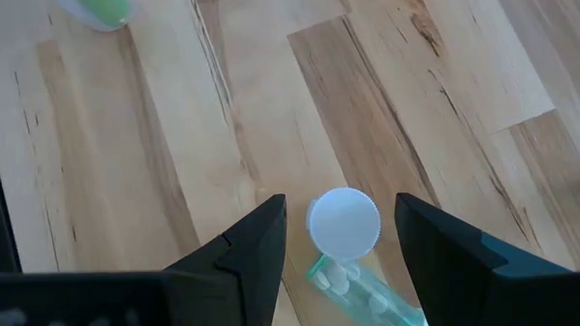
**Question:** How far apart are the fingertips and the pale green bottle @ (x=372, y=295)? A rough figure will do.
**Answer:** 8 cm.

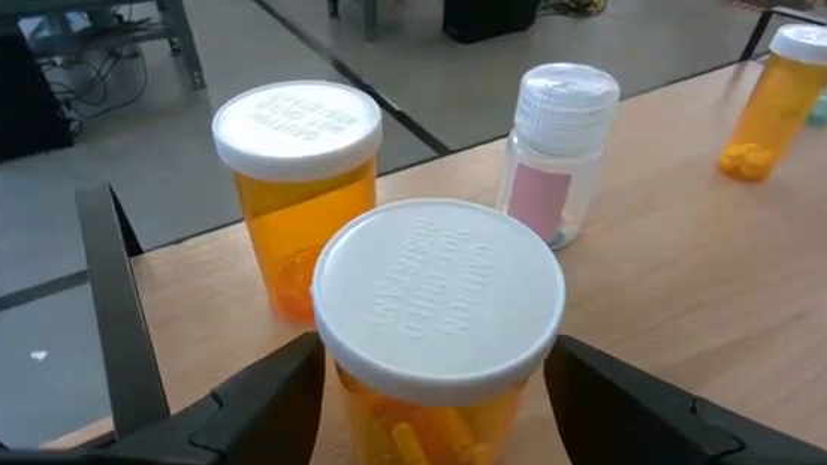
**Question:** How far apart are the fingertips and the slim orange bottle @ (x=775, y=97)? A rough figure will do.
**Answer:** 20 cm.

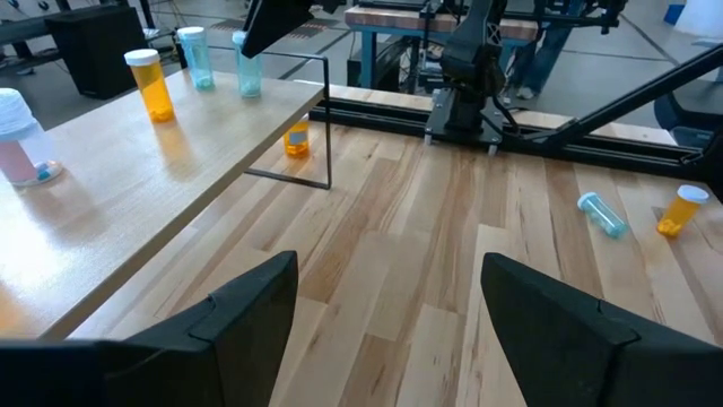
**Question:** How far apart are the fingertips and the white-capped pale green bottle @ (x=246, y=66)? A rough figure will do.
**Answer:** 35 cm.

